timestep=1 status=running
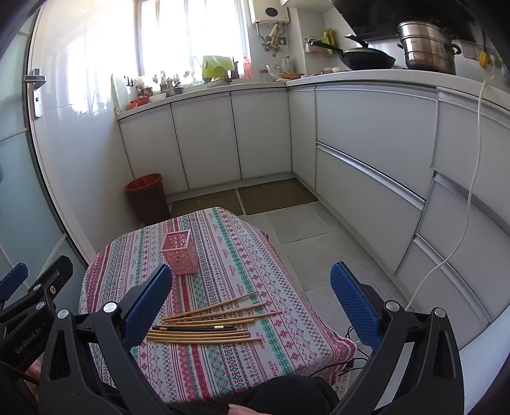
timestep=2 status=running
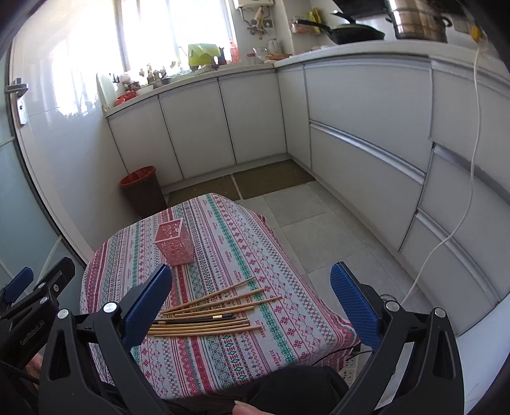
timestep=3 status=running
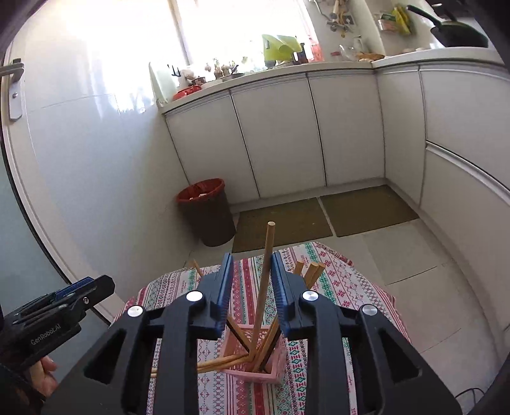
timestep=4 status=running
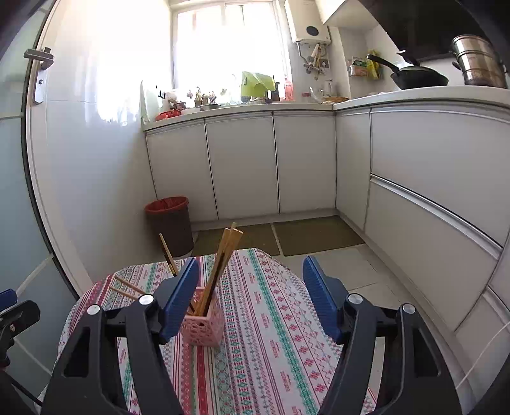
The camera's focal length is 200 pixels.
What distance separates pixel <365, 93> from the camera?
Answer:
117.4cm
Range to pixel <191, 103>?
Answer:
149.8cm
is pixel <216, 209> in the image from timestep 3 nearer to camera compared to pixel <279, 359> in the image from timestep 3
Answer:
no
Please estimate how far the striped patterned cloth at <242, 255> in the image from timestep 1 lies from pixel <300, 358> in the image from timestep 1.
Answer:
32.8cm
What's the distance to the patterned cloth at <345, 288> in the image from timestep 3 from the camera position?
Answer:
34.9cm
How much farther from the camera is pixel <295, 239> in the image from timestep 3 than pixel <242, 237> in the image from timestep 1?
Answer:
28.2cm
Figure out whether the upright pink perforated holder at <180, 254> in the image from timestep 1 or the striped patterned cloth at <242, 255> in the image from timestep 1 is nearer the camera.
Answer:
the upright pink perforated holder
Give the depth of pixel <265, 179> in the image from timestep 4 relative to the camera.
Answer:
119.9cm
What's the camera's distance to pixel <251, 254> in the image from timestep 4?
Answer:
57.8cm
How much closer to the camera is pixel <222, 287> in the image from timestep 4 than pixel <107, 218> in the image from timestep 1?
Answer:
37.3cm
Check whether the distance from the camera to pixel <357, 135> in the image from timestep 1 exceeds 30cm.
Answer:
yes
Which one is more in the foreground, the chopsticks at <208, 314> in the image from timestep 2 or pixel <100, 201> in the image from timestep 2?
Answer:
the chopsticks at <208, 314> in the image from timestep 2
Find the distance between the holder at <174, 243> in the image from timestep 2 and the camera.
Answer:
45.1cm
